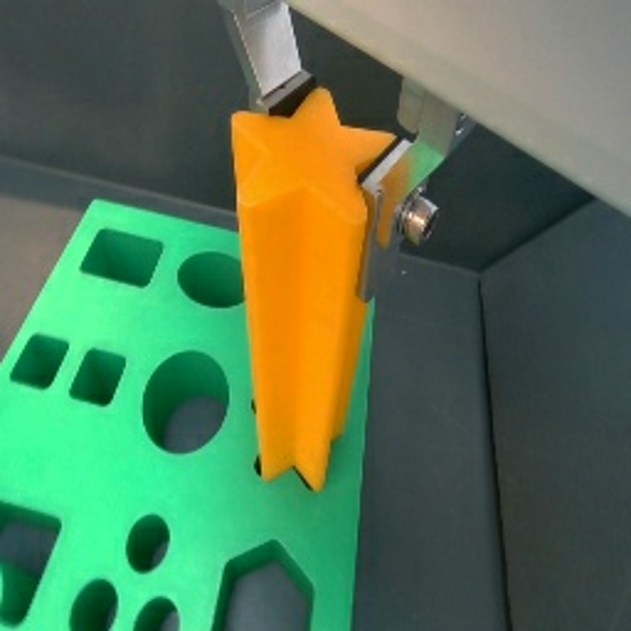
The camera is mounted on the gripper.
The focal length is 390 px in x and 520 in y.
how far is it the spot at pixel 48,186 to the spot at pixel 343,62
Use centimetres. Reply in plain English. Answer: Around 30.1 cm, point to point.
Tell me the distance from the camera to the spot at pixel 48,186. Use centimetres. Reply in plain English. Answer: Around 37.7 cm.
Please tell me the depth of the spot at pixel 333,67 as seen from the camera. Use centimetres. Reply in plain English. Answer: That's 29.6 cm.
